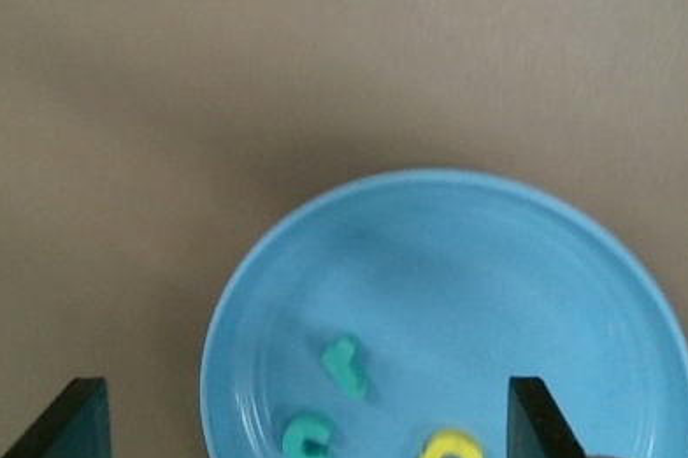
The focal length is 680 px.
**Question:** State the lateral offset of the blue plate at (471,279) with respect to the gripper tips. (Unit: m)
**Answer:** right 0.059 metres

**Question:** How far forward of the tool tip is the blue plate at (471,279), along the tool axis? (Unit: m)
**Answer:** about 0.117 metres

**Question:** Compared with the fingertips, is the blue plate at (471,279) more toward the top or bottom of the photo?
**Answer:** top

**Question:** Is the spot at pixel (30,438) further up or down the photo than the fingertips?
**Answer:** down

